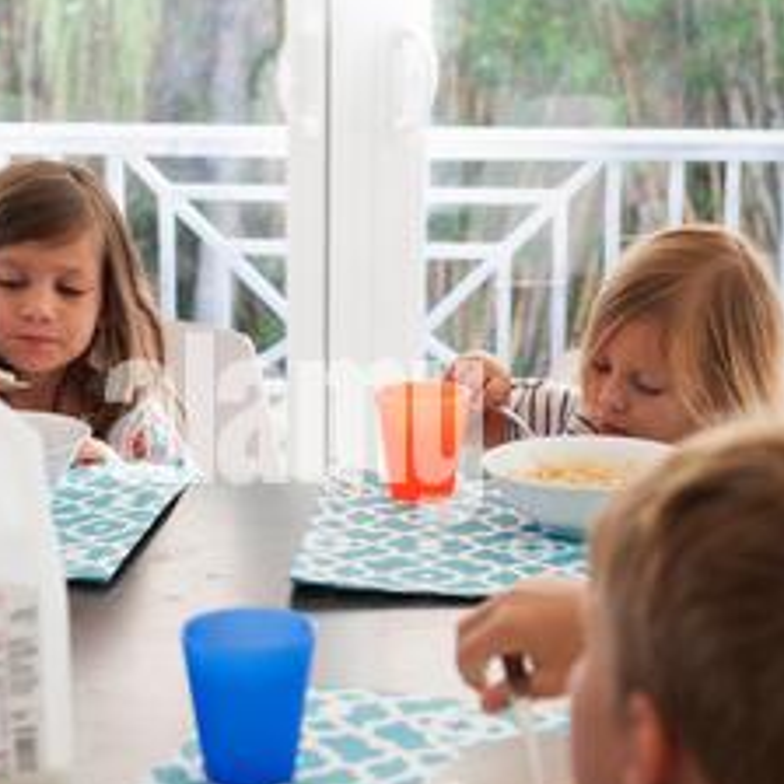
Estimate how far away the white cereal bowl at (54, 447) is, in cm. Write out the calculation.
Endpoints: (54, 413), (54, 485)
True size ≈ 5.6 cm
Apparent size = 485 - 413 = 72 px
Focal length ≈ 2100 px
Depth = focal length × true size / apparent size = 2100 × 5.6 / 72 = 163.3 cm
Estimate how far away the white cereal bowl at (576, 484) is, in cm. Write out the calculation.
Endpoints: (482, 458), (670, 450)
True size ≈ 13.9 cm
Apparent size = √((670 - 482)² + (458 - 450)²) = 188 px
Depth = focal length × true size / apparent size = 2100 × 13.9 / 188 = 155.3 cm
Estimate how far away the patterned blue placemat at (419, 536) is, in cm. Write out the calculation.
Endpoints: (304, 530), (584, 547)
True size ≈ 19.4 cm
Apparent size = √((584 - 304)² + (547 - 530)²) = 281 px
Depth = focal length × true size / apparent size = 2100 × 19.4 / 281 = 145.0 cm
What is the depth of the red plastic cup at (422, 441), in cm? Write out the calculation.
Endpoints: (424, 379), (423, 502)
True size ≈ 9.2 cm
Apparent size = √((424 - 423)² + (502 - 379)²) = 123 px
Depth = focal length × true size / apparent size = 2100 × 9.2 / 123 = 157.1 cm
